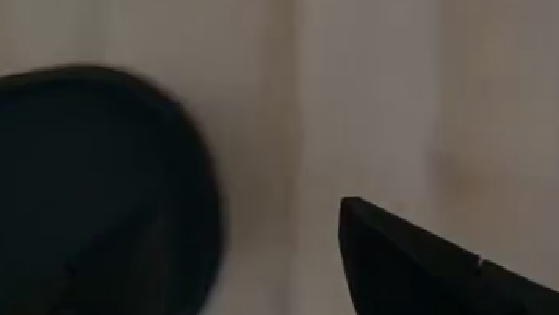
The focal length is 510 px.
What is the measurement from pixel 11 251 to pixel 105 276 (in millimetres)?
100

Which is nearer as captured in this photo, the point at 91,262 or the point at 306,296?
the point at 91,262

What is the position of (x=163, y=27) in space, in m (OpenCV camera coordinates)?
(-0.039, -0.043, 0.163)

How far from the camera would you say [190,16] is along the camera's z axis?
16.4 centimetres

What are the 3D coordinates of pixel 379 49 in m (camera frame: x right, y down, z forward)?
(0.033, -0.036, 0.174)

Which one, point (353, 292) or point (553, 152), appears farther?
point (553, 152)

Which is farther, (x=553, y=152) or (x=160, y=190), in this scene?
(x=553, y=152)

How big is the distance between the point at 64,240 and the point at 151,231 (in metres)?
0.077

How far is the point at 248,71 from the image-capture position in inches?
6.60

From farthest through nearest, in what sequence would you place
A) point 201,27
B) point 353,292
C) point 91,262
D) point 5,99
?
1. point 201,27
2. point 5,99
3. point 353,292
4. point 91,262

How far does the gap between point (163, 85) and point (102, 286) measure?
0.356 feet

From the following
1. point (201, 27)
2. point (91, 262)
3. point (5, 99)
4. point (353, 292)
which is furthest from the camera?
point (201, 27)

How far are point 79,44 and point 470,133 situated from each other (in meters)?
0.134

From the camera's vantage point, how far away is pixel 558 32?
18.3 cm

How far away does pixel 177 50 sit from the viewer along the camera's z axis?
0.164m

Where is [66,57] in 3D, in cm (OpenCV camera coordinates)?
(-7.0, -3.3, 15.9)

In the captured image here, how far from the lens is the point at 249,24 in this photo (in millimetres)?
167

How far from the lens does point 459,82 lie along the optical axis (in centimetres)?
17.8

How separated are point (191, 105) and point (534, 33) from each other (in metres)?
0.118

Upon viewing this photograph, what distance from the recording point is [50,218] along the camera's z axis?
0.482ft

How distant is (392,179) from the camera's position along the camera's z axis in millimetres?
177

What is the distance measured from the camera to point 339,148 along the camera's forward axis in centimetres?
17.3

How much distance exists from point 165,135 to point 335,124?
0.189ft
